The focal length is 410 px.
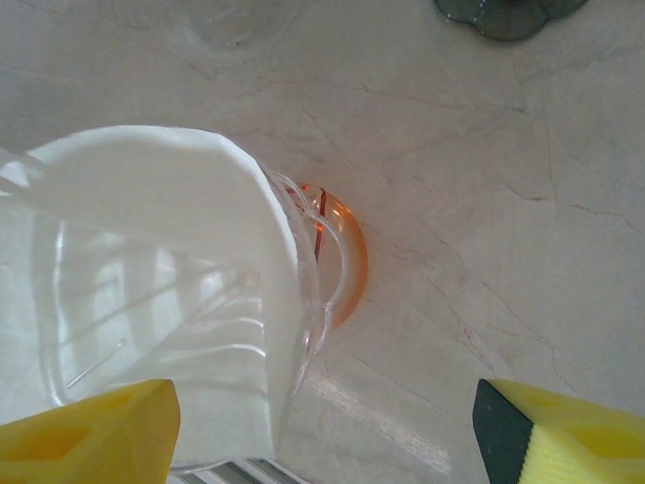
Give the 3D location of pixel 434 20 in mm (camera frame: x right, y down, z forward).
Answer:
(71, -140, 261)

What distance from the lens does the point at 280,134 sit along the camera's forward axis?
0.284 metres

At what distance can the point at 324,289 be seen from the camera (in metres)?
0.277

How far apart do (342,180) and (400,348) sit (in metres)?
0.116

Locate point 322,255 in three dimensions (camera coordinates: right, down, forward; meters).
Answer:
(0.000, 0.009, 0.277)

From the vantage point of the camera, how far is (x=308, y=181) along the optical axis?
0.917 ft

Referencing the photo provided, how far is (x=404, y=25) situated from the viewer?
265 millimetres

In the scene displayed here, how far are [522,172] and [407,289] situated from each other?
0.327ft

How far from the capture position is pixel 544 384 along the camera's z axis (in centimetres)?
24.7

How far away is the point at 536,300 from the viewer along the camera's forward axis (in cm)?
24.8

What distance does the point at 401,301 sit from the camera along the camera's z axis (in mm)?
266

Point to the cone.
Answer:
[147, 223]

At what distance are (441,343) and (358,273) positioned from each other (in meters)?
0.069

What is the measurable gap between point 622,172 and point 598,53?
7.1 centimetres

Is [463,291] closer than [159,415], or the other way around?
[159,415]

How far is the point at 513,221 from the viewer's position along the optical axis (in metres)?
0.251

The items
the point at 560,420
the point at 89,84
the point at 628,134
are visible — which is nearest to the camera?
the point at 560,420
